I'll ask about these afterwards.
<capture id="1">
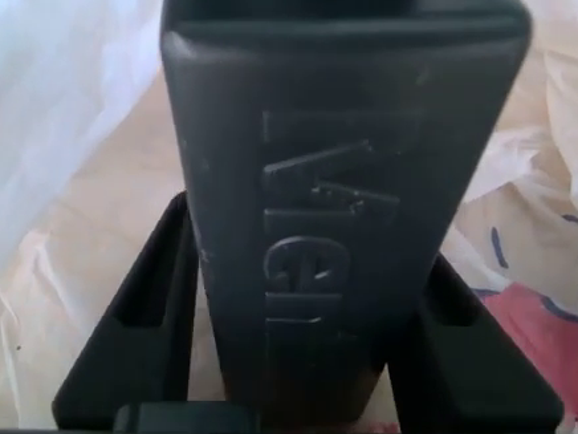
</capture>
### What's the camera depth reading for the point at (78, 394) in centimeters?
about 6.4 centimetres

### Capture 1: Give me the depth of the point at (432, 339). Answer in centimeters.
about 7.9 centimetres

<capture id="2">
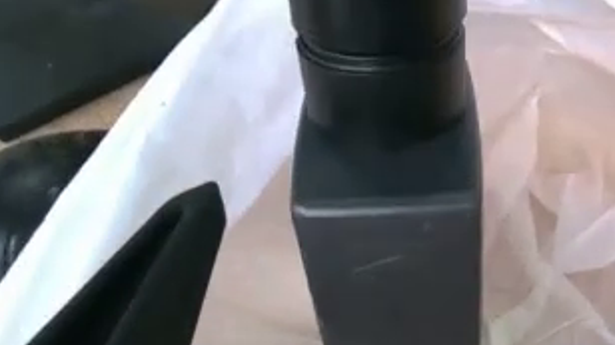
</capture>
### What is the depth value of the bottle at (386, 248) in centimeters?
about 11.0 centimetres

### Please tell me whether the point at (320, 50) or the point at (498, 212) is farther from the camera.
the point at (498, 212)

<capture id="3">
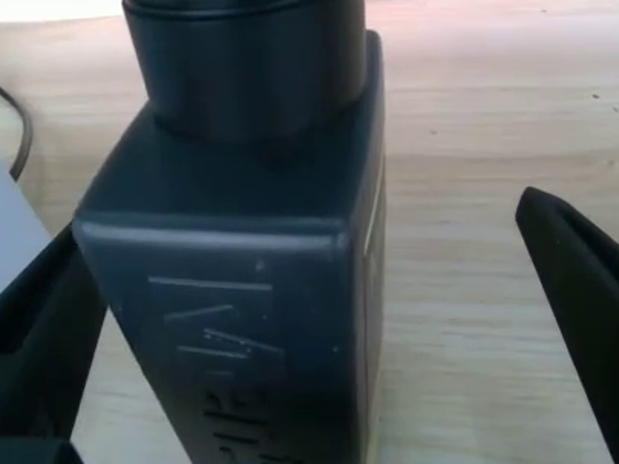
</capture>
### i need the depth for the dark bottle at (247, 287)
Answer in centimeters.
about 5.7 centimetres

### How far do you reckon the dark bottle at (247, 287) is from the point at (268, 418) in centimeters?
about 2.8 centimetres

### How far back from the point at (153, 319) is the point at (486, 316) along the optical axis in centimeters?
about 9.9 centimetres

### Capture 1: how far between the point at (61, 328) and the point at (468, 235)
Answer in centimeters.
about 11.9 centimetres

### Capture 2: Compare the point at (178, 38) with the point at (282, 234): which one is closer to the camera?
the point at (282, 234)

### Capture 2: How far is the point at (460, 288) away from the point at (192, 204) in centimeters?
about 4.8 centimetres

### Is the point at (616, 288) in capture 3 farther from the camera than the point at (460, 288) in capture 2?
nope

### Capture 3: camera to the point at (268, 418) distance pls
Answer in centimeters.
about 7.4 centimetres

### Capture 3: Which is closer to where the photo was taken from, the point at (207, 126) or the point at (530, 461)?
the point at (207, 126)

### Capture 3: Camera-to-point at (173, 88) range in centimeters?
about 6.3 centimetres

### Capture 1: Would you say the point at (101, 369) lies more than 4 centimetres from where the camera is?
yep

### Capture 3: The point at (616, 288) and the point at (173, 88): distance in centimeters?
about 8.0 centimetres

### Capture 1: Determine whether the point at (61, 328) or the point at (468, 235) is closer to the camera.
the point at (61, 328)

